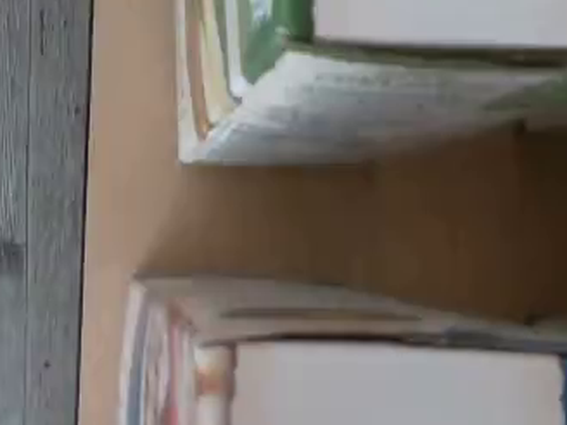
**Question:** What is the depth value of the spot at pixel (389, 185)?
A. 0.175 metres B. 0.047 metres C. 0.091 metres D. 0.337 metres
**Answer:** D.

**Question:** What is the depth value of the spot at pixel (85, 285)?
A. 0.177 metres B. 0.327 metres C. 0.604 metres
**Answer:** B.

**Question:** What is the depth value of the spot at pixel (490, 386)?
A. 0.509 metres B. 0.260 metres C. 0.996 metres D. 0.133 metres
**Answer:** D.

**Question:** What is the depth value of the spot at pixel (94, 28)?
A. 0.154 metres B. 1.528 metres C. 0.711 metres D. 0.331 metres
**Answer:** D.

